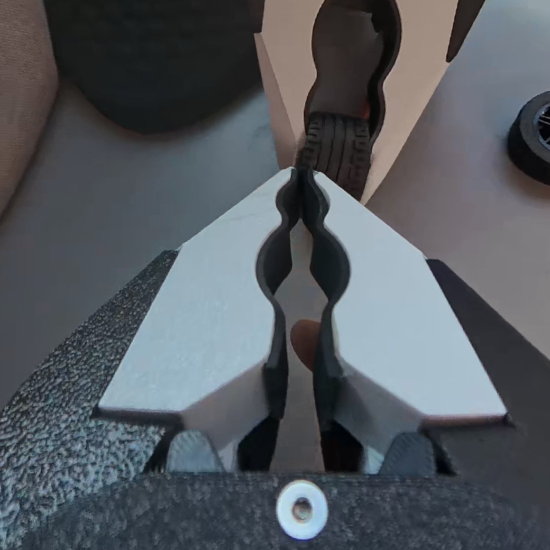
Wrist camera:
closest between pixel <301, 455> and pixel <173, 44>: pixel <301, 455>
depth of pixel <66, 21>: 23.3 centimetres
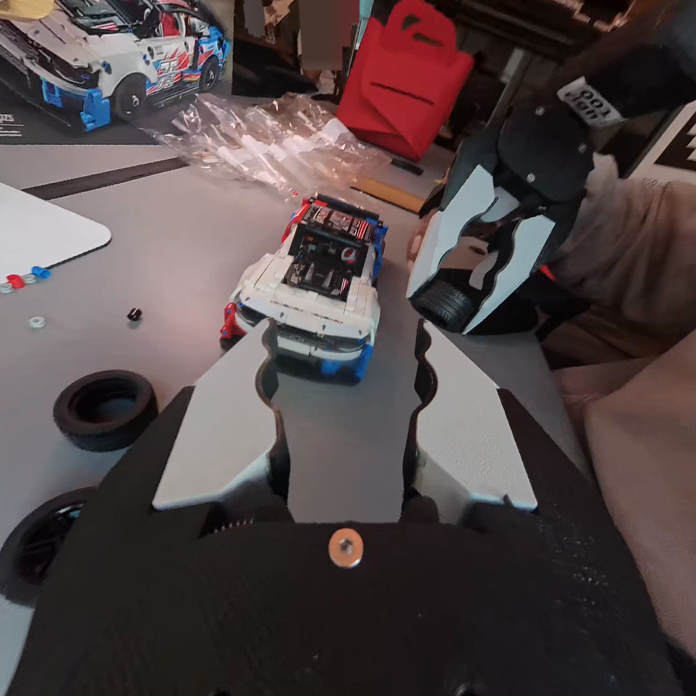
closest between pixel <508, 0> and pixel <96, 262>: pixel <96, 262>
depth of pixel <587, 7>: 343.7 centimetres
